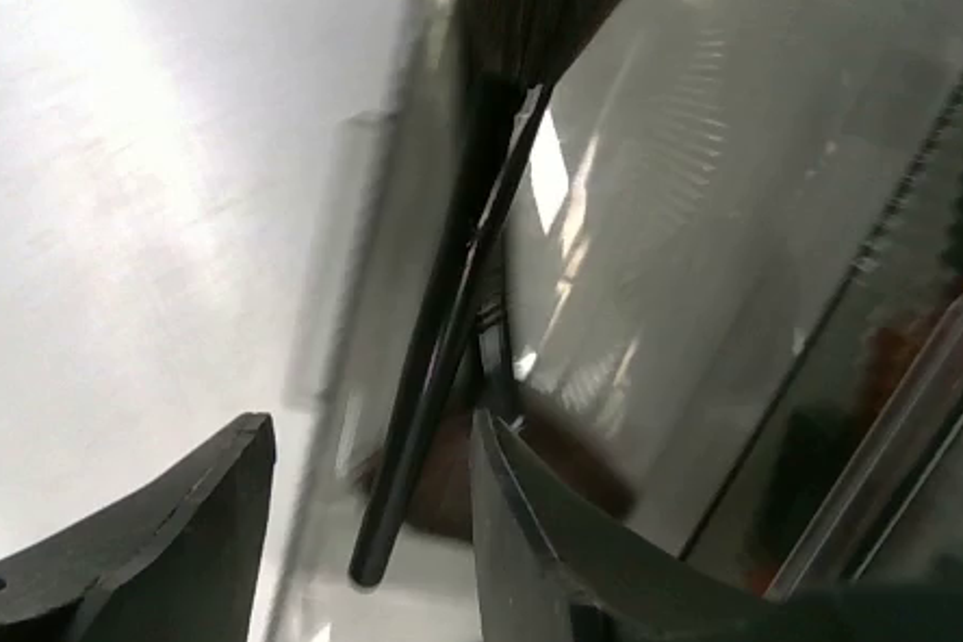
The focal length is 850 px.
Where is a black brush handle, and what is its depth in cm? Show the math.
Pixel: (445, 317)
Opposite edges: (416, 326), (469, 341)
Size in pixels = √((469 - 416)² + (341 - 326)²) = 55 px
Actual size ≈ 1.5 cm
Depth = focal length · actual size / size in pixels = 850 · 1.5 / 55 = 23.2 cm
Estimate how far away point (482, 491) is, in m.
0.130
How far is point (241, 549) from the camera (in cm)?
12.3
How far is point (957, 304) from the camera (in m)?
0.162
